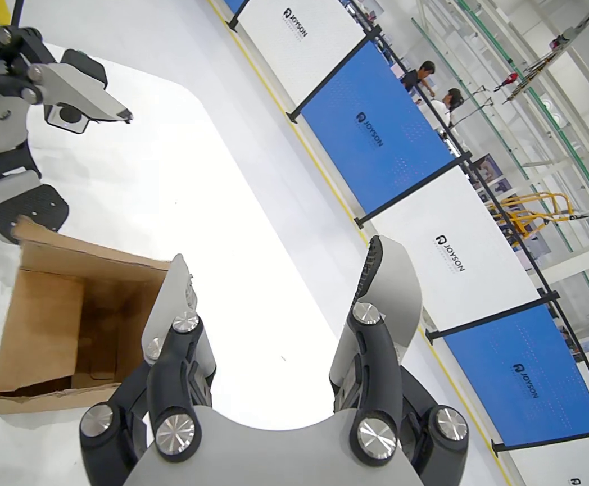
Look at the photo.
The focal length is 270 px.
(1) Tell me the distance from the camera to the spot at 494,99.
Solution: ~4.13 meters
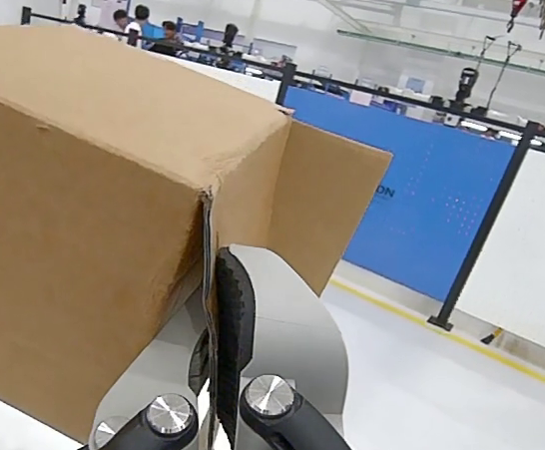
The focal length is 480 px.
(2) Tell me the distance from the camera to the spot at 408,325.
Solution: ~2.57 meters
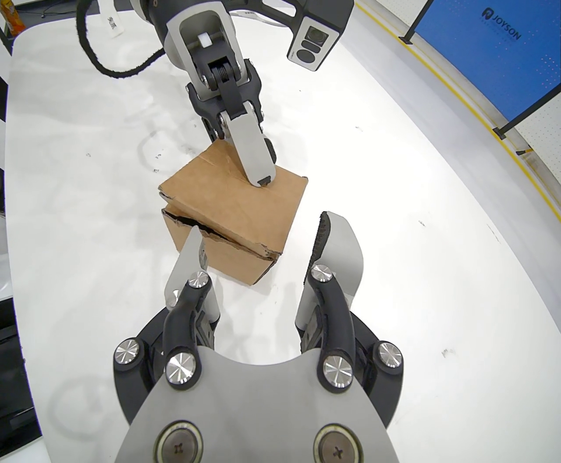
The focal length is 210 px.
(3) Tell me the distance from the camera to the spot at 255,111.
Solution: ~0.15 meters
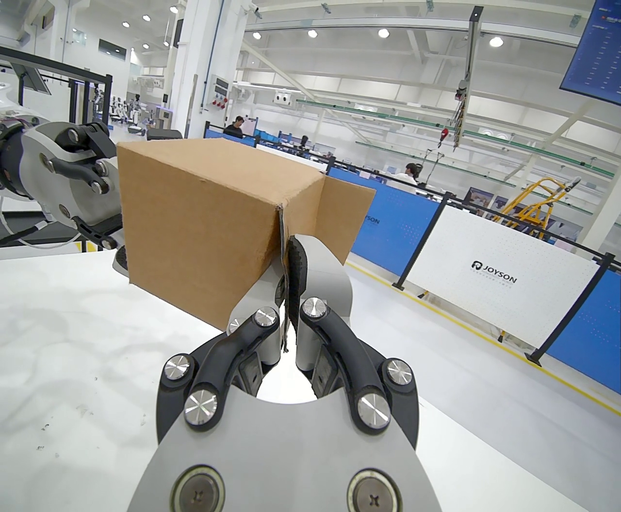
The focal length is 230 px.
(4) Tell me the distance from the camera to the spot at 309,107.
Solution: ~5.50 meters
